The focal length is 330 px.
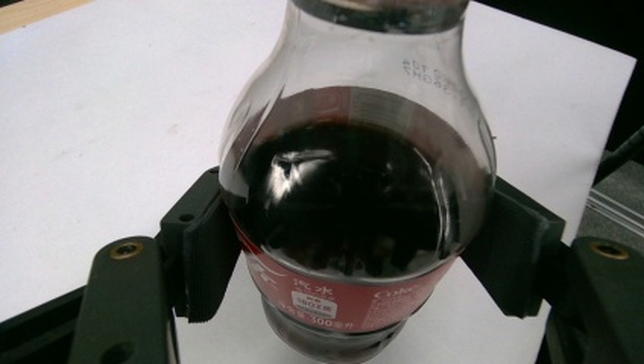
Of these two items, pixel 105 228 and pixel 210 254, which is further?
pixel 105 228

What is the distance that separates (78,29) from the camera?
0.320 m

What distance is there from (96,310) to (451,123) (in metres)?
0.074

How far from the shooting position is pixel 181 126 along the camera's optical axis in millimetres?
257

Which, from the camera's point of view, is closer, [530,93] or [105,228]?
[105,228]

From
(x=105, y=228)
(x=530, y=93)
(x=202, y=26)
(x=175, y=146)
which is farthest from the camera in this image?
(x=202, y=26)

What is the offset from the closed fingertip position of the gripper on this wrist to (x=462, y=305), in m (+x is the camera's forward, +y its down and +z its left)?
(0.078, 0.065, -0.072)

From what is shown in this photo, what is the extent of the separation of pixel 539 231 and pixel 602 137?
289 mm

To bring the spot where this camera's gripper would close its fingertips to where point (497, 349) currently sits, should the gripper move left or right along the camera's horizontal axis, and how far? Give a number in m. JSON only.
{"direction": "right", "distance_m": 0.086}

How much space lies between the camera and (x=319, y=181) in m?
0.065

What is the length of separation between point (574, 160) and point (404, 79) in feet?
0.912

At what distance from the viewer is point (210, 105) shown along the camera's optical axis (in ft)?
0.893

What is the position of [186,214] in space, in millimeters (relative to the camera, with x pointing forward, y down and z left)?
(79, 8, 33)

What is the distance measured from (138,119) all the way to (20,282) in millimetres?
133

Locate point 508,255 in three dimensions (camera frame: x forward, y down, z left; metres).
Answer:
(0.083, 0.019, -0.047)

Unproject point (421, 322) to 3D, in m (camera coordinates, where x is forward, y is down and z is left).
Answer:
(0.185, 0.079, -0.056)

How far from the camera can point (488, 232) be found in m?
0.089

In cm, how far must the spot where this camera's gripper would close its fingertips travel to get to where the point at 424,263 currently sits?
4.7

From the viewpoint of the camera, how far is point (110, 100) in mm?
268

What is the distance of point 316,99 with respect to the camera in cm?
6.5

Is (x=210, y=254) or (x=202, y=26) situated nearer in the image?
(x=210, y=254)

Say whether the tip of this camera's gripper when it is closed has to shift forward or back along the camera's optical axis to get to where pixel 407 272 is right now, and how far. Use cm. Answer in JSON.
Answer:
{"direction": "back", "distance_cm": 4.5}

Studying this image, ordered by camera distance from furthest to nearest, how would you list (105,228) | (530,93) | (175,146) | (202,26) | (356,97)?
(202,26) > (530,93) > (175,146) > (105,228) > (356,97)

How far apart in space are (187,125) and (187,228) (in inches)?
8.11

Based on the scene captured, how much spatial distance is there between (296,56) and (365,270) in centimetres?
4.4

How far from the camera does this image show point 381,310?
0.255ft

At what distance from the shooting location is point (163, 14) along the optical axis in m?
0.345
